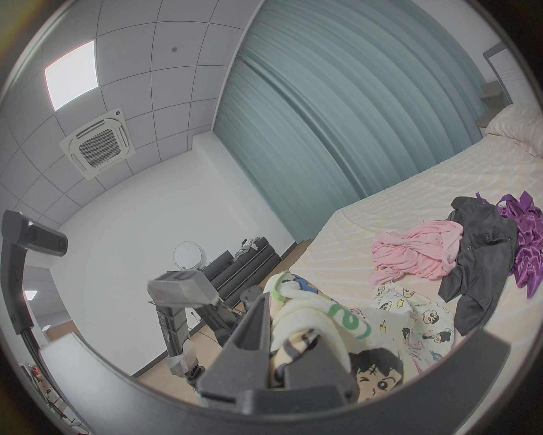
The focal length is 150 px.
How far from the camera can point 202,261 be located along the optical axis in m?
2.267

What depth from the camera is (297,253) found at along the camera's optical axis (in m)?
2.389

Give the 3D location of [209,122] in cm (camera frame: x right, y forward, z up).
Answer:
(-119.8, 240.8, 184.4)

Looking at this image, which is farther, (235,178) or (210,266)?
(235,178)

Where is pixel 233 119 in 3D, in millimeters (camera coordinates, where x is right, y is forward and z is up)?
(-637, 2123, 1631)

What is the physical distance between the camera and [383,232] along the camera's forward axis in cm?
49.1

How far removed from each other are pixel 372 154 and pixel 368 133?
0.657 ft

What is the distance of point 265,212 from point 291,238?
691 mm

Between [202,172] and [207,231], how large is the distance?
1188mm

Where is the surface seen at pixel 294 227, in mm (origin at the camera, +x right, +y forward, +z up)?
(416, 2592, -168)

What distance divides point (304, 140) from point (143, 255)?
114.48 inches

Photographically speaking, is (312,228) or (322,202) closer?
(322,202)

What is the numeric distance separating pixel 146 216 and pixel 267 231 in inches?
84.90

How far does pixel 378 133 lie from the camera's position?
40.27 inches

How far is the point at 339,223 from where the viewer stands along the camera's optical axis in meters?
1.129

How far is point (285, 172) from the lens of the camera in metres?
2.062

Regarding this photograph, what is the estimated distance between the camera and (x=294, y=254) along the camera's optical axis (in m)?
2.469

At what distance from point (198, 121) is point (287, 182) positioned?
1.975m

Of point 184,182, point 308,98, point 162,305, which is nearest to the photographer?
point 162,305

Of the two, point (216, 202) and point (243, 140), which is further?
point (216, 202)

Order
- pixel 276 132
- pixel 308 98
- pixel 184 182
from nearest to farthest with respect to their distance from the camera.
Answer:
pixel 308 98, pixel 276 132, pixel 184 182

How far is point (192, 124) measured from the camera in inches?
84.64

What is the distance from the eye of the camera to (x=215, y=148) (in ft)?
8.410
